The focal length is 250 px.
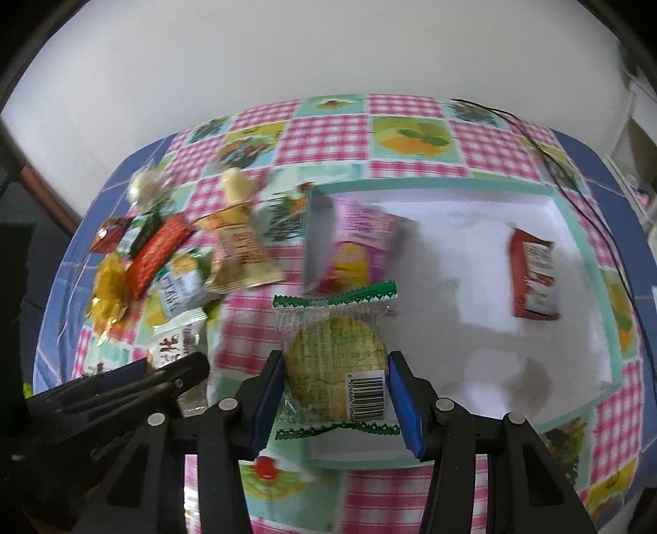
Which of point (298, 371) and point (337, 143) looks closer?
point (298, 371)

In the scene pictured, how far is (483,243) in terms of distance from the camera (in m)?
0.207

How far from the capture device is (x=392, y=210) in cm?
23.5

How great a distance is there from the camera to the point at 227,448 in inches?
2.17

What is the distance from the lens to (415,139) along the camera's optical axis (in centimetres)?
28.1

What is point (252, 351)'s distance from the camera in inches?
7.81

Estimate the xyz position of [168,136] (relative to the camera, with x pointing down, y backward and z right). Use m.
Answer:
(-0.377, -0.442, -0.408)

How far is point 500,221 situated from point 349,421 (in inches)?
9.44

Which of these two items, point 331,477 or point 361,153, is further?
point 361,153

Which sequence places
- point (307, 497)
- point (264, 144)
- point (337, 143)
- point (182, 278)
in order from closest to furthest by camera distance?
point (307, 497), point (182, 278), point (337, 143), point (264, 144)

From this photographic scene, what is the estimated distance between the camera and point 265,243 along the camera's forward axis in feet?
0.801

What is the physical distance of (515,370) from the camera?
0.157 meters

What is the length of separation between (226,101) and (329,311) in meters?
0.516

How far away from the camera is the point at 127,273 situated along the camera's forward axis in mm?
253

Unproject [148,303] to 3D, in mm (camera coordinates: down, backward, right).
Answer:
(17, -236, -213)

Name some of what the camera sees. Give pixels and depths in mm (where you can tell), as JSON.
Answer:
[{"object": "white tray", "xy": [458, 274], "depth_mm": 199}, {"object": "clear cracker packet", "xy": [335, 357]}, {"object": "pink packet", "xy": [357, 251], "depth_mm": 172}, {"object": "black cable", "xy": [540, 147]}, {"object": "red packet", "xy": [534, 275], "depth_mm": 160}]

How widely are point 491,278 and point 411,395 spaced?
16.3cm

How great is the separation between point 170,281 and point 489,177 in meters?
0.373
